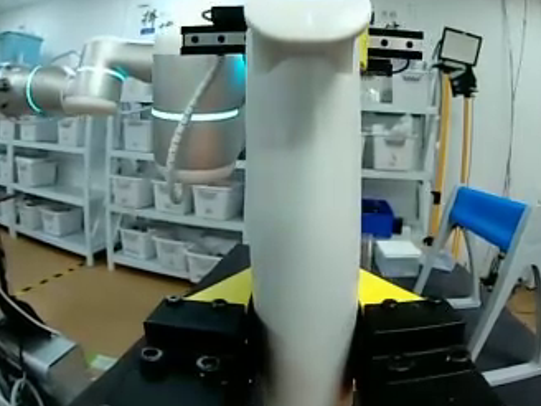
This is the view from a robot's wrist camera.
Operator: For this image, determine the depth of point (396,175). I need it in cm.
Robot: 203.6
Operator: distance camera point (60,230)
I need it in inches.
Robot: 109.8
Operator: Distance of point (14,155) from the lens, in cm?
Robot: 292.8
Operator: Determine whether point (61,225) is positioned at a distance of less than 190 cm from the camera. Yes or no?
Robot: No
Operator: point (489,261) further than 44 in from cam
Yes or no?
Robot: Yes
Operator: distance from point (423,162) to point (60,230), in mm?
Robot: 3147
